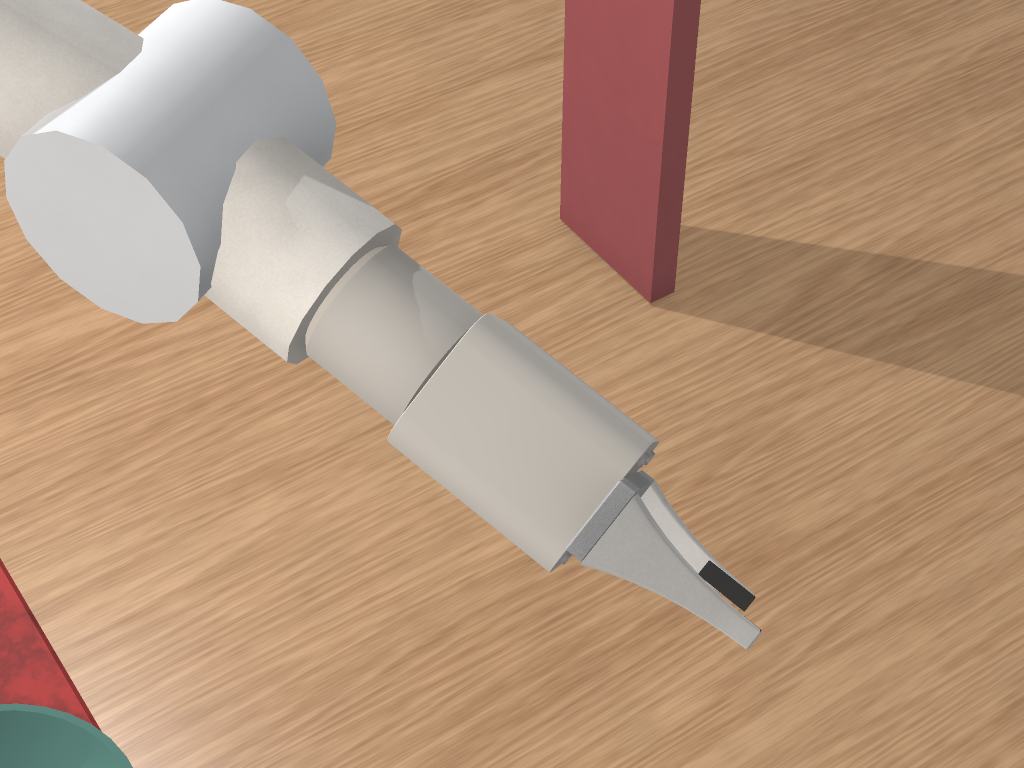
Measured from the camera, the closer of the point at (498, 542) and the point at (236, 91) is the point at (236, 91).
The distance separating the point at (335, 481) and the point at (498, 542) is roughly 0.2 metres.
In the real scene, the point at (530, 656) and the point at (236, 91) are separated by 1.2 metres, point to point.
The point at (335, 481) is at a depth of 1.8 metres.
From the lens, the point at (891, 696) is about 1.6 metres away.
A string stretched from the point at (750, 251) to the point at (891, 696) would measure 0.7 metres.
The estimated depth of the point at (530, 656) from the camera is 1.7 metres.
